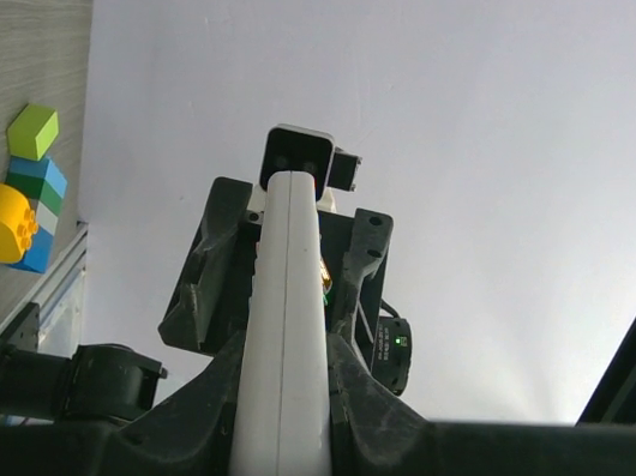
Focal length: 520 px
Does the lime-green block at <33, 132> come in wider than 3.4 inches?
Options: Yes | No
No
In which direction, left or right, would the green block at <36, 186> need to slide to be horizontally centred in this wrist-camera image?
Options: left | right
right
